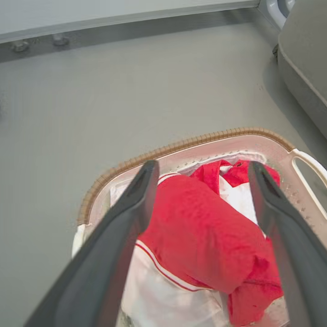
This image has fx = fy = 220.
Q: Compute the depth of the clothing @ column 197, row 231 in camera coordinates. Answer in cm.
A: The depth is 22.6 centimetres.
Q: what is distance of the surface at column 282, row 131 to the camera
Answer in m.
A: About 0.473 metres.
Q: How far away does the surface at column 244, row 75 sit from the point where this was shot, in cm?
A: About 54.7 centimetres.
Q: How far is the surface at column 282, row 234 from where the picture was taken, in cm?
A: Estimated at 6.6 centimetres.
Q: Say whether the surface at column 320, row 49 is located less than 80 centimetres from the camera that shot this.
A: yep
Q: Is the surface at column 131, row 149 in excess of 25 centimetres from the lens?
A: yep
